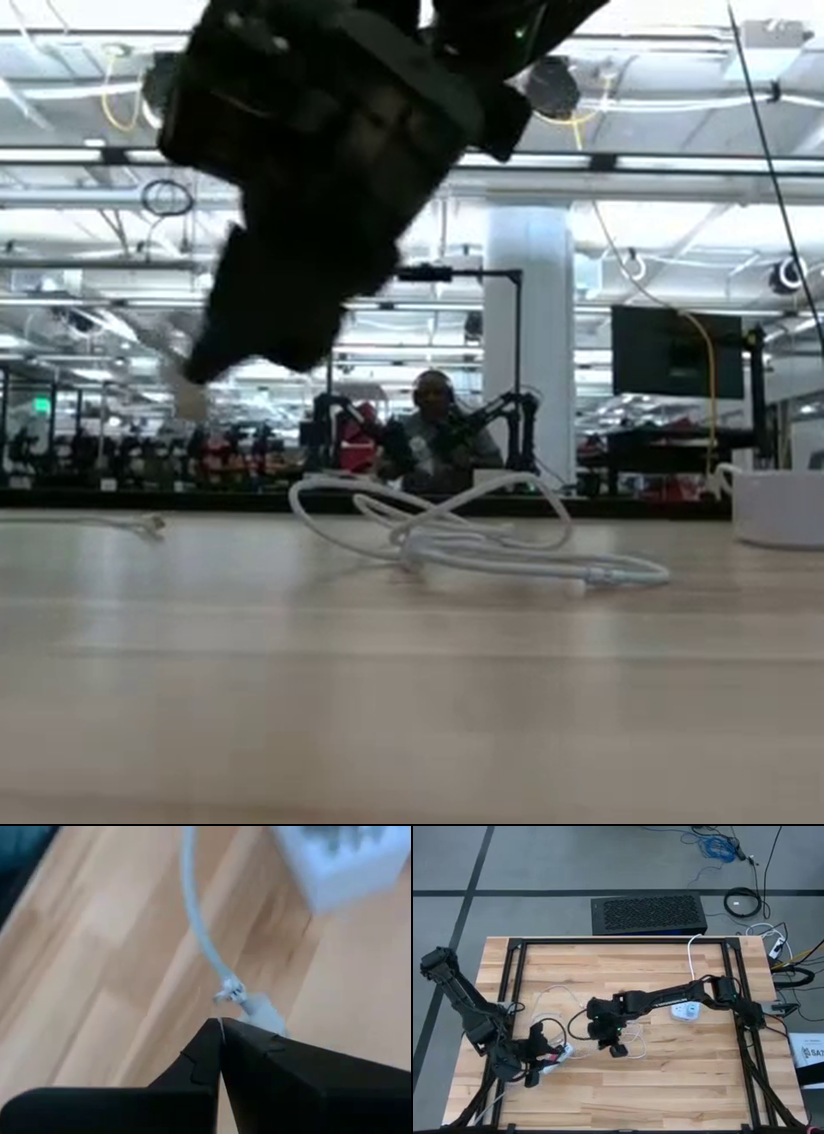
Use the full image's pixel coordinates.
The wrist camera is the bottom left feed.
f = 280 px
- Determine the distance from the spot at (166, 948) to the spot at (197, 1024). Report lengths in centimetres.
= 6.4
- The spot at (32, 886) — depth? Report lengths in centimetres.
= 27.2
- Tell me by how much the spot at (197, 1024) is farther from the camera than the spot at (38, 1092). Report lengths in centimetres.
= 15.3
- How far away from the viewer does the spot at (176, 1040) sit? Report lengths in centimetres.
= 18.6
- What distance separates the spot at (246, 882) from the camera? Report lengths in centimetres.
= 21.0
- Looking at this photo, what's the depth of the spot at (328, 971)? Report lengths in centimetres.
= 17.6
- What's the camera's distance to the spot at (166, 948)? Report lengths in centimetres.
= 21.0
